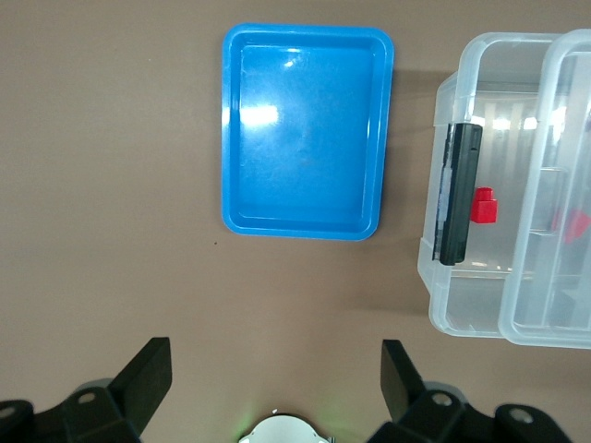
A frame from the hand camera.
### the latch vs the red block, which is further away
The red block.

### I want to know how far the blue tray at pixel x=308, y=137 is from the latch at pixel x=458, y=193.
0.263 m.

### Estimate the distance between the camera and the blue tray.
0.598 m.

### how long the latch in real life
0.178 m.

